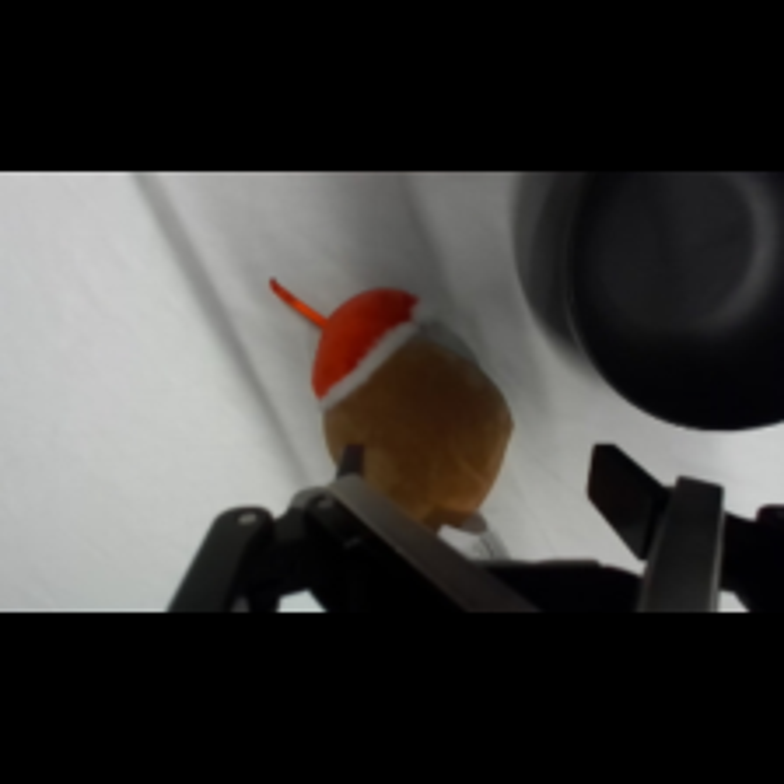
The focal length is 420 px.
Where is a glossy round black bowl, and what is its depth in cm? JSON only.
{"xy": [677, 278], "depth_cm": 25.1}
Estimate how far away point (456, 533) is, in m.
0.20
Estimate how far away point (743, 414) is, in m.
0.22
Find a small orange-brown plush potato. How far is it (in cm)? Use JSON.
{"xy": [435, 432], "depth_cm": 20.0}
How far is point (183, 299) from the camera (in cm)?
26.2
